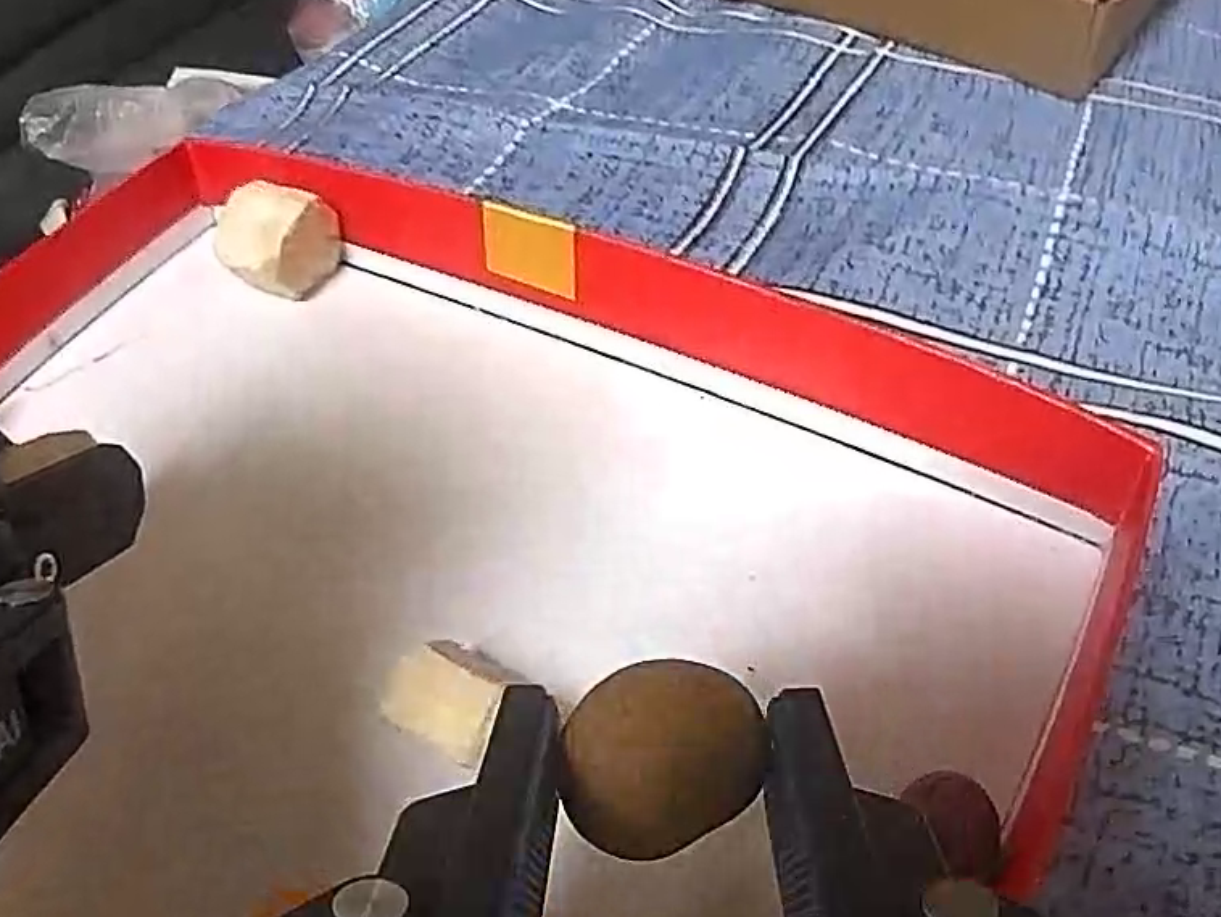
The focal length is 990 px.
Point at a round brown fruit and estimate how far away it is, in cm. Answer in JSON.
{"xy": [664, 746], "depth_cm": 10.6}
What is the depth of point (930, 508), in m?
0.18
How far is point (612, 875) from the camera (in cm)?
13.9
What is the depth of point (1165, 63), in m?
0.29
